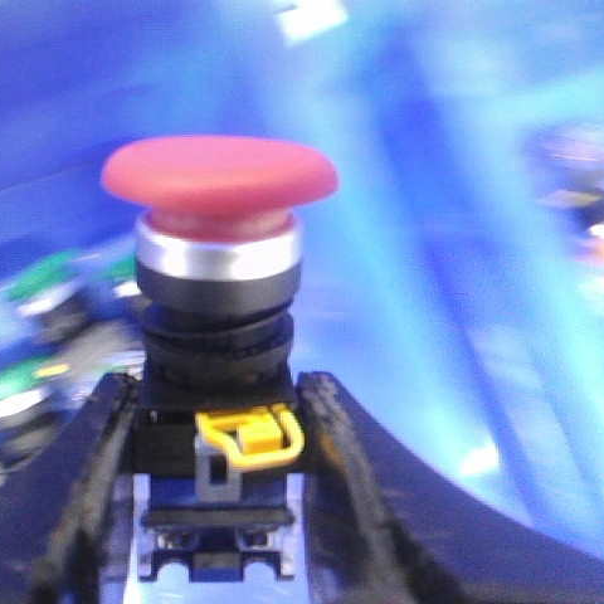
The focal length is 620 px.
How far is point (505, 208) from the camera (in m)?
0.195
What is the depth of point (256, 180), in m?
0.095
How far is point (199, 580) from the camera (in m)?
0.113
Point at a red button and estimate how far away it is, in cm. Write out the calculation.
Position in the image: (208, 188)
Endpoints: (105, 187), (336, 187)
Size in the image = 336 - 105 = 231 px
Real size ≈ 3.8 cm
Depth = focal length * real size / size in the image = 620 * 3.8 / 231 = 10.2 cm
